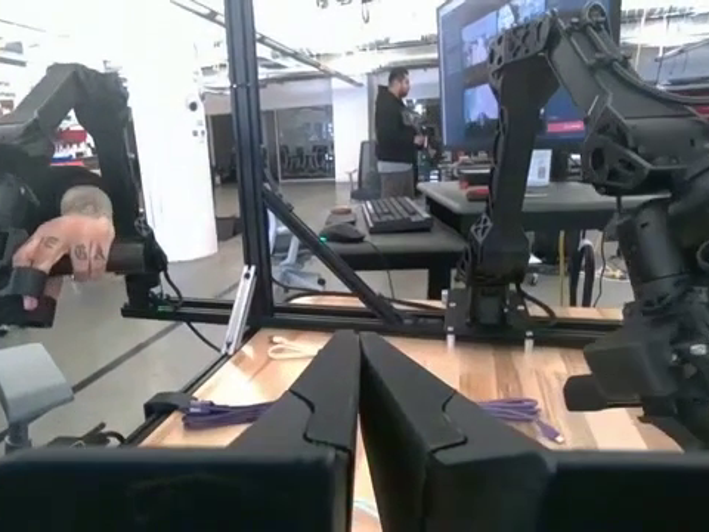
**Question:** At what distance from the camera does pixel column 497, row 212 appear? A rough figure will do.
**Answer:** 26 inches

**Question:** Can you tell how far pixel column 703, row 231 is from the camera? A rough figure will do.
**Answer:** 12 inches

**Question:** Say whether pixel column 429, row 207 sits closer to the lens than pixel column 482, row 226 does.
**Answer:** no

